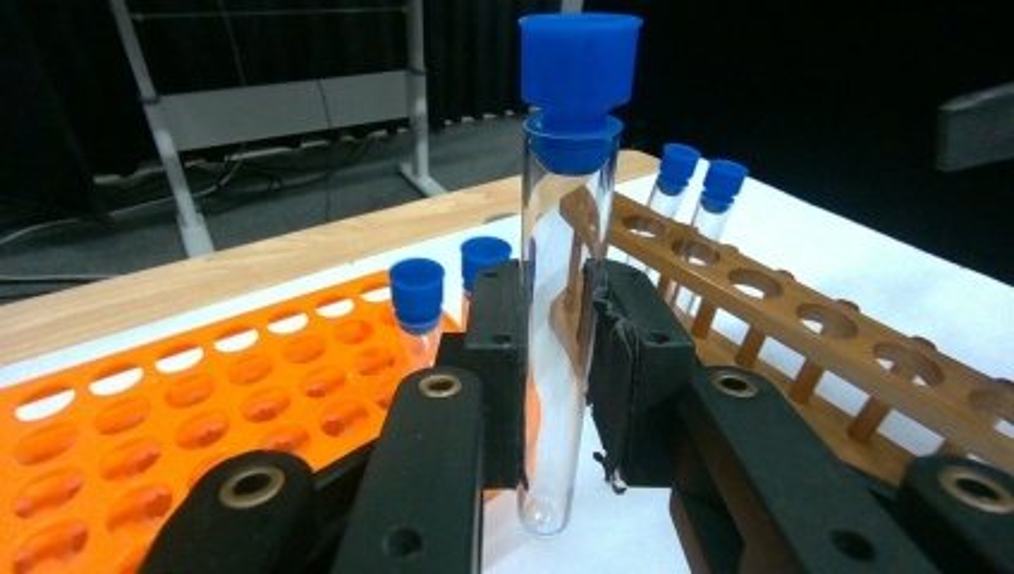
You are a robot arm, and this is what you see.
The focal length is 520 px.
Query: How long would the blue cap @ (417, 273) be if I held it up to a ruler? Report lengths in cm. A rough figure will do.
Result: I'd guess 2 centimeters.
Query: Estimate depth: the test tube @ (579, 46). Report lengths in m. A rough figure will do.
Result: Depth: 0.06 meters.
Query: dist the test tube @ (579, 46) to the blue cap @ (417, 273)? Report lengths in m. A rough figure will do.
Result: roughly 0.11 meters
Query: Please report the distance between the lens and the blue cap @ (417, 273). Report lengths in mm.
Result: Around 153 millimeters.
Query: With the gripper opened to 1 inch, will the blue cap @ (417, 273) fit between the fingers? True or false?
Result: True
